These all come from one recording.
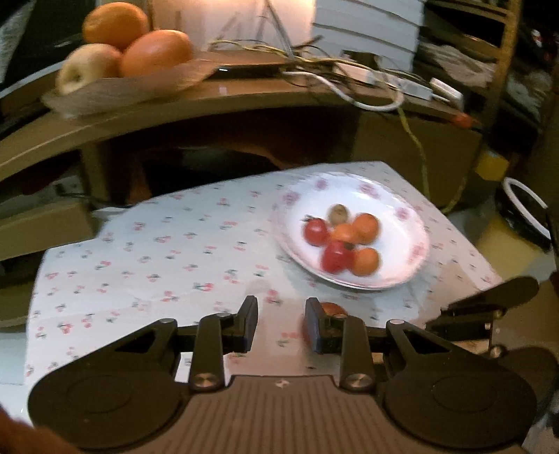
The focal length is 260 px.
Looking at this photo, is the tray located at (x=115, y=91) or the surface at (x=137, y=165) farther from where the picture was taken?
The surface at (x=137, y=165) is further.

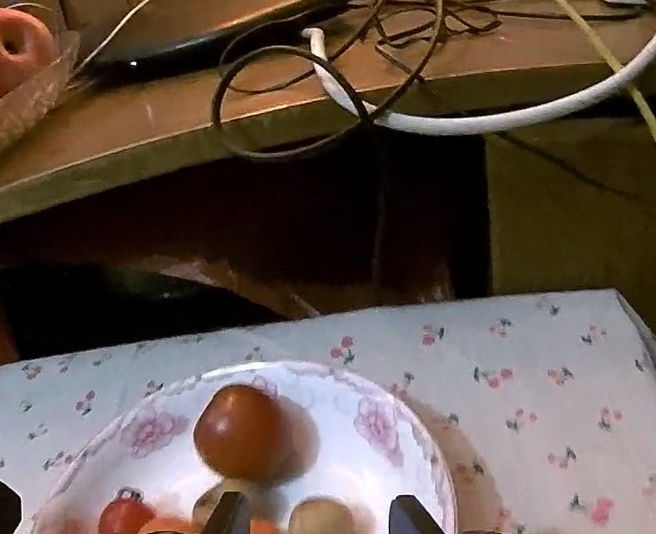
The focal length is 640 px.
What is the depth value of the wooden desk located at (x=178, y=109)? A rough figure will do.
Roughly 333 mm from the viewpoint.

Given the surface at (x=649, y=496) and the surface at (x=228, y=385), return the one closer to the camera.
The surface at (x=649, y=496) sits closer.

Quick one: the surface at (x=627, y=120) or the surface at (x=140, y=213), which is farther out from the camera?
the surface at (x=140, y=213)

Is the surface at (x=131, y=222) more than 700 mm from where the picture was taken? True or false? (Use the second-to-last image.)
False.

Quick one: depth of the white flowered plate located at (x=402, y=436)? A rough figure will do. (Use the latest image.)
It's about 250 mm away.

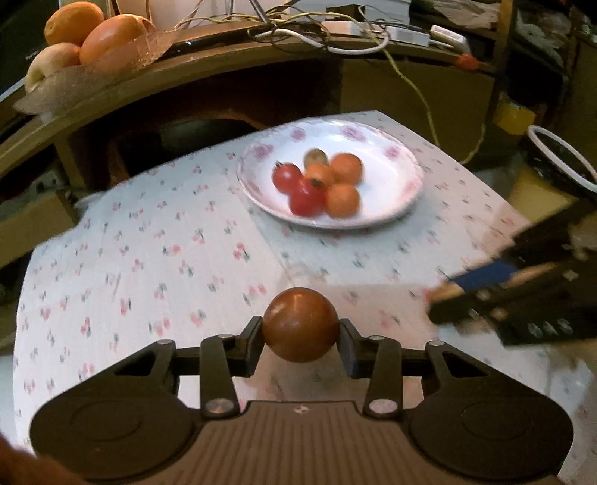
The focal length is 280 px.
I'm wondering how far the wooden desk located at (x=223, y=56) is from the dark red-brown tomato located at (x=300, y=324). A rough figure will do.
Straight line: 312 mm.

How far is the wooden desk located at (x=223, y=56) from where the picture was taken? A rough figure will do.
About 256 mm from the camera.

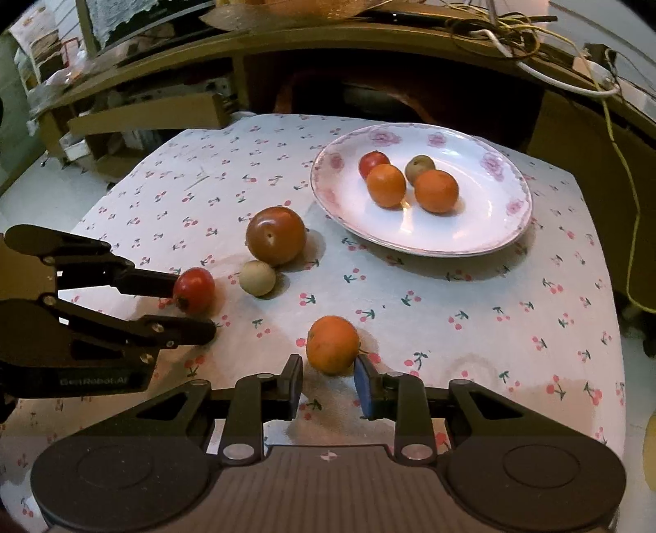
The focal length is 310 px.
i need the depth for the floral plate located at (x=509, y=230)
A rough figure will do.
The floral plate located at (x=509, y=230) sits about 189 mm away.

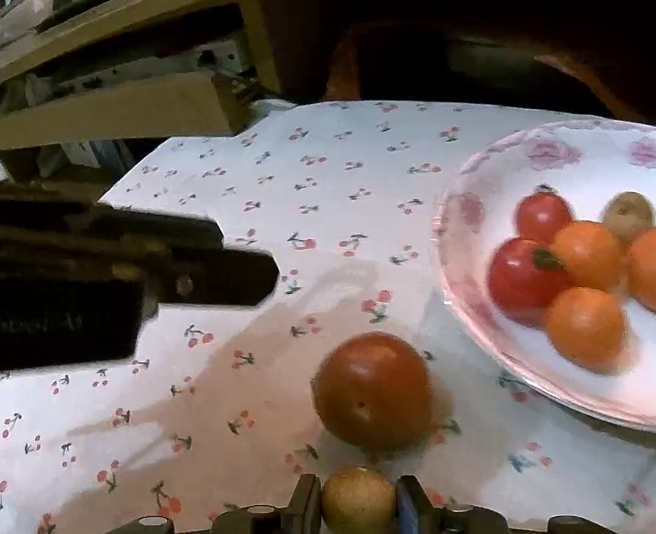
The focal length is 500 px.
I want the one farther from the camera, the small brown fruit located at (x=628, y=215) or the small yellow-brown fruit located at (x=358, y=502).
Looks like the small brown fruit.

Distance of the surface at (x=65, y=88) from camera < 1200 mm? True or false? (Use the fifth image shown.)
True.

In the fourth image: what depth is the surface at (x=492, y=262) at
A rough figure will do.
Depth: 207 mm.

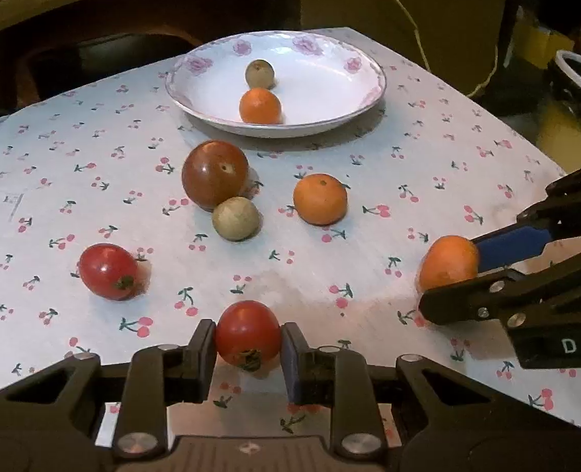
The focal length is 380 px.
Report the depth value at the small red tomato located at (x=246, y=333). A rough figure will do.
139 mm.

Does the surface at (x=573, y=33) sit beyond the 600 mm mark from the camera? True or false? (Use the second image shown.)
False.

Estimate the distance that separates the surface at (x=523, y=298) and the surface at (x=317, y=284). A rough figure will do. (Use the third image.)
Looks like 147 mm.

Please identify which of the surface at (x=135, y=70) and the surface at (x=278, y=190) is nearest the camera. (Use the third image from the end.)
The closer one is the surface at (x=278, y=190).

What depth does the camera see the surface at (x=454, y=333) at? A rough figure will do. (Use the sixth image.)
That's 183 mm.

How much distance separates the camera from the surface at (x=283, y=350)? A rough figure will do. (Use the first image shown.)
It's 209 mm away.

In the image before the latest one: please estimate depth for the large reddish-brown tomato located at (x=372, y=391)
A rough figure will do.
Looks like 161 mm.

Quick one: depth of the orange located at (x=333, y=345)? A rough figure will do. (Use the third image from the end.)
Around 138 mm.

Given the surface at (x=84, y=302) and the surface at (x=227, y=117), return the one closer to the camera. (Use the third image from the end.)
The surface at (x=84, y=302), I think.

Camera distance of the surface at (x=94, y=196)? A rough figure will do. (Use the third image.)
About 292 mm.

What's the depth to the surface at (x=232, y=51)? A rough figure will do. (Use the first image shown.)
It's roughly 419 mm from the lens.

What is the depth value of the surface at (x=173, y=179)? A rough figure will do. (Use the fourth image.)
Maybe 312 mm.

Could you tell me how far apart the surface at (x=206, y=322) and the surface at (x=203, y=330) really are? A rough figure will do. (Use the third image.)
Best guess: 7 mm.

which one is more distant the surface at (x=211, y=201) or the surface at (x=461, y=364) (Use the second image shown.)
The more distant is the surface at (x=211, y=201).

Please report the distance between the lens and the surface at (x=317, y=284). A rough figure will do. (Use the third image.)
About 213 mm.

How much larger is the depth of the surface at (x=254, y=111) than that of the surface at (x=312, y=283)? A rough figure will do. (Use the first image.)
Roughly 167 mm farther from the camera.

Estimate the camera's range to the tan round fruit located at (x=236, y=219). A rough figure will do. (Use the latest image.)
That's 211 mm.

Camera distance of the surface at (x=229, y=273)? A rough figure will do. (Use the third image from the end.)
It's about 224 mm away.

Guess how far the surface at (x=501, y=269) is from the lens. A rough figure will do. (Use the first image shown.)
581 mm, roughly.

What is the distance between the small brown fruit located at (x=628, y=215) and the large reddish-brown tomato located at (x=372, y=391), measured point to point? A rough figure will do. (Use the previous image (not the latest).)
Around 140 mm, point to point.

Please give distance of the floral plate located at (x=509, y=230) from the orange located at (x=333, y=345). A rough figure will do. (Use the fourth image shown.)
Just about 152 mm.

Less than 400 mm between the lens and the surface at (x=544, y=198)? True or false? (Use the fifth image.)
True.

